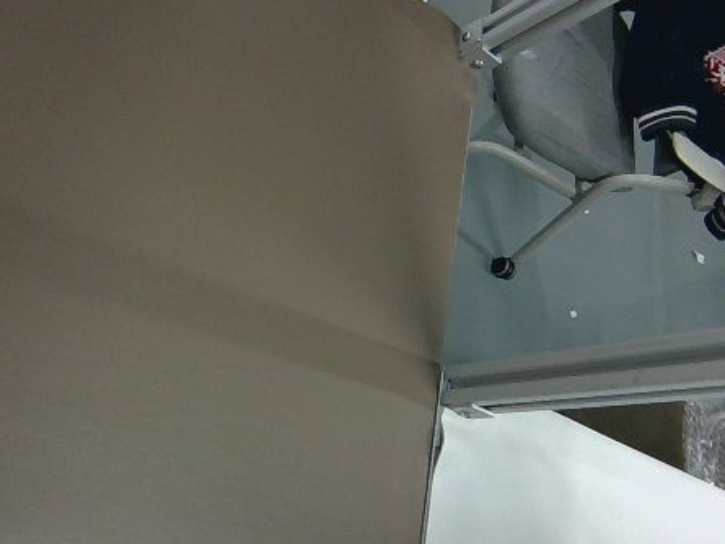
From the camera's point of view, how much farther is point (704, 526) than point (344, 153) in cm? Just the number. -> 20.8
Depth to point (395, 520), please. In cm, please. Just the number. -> 50.8
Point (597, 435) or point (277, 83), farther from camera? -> point (597, 435)
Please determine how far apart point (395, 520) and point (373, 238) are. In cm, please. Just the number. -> 19.5
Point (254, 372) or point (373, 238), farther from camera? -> point (373, 238)
